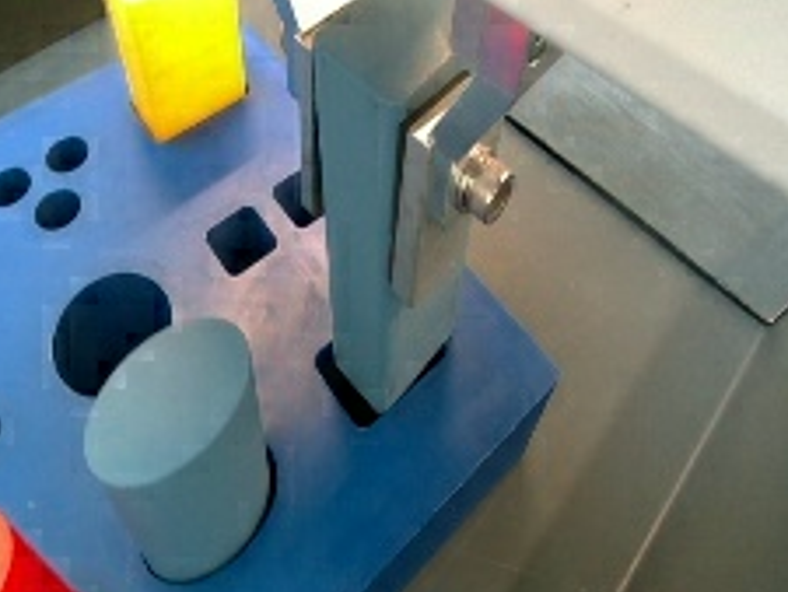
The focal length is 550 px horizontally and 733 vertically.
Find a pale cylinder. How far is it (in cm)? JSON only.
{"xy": [176, 450], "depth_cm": 12.7}
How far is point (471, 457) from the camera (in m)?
0.183
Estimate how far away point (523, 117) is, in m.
0.331
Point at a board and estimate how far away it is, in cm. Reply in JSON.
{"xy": [429, 450], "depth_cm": 18.3}
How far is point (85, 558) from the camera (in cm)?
16.5
